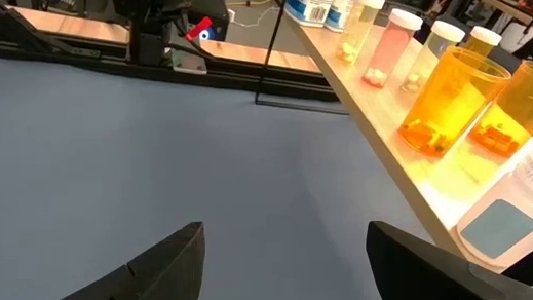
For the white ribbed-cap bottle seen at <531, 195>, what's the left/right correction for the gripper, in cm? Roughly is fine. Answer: Probably 11 cm to the right.
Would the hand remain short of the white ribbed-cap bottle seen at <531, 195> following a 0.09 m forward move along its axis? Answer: no
